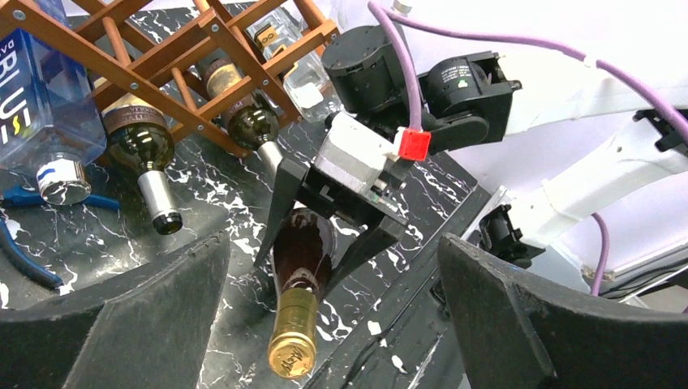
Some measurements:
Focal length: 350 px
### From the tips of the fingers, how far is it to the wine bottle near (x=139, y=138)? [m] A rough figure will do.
0.34 m

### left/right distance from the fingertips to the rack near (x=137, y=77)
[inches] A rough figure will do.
Left 8 in

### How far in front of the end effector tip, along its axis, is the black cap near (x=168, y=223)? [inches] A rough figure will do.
5 in

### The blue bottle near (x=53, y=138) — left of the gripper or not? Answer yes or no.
Yes

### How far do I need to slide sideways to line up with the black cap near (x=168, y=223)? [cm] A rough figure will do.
Left 17 cm

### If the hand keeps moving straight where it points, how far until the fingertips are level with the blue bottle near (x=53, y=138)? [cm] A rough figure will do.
13 cm

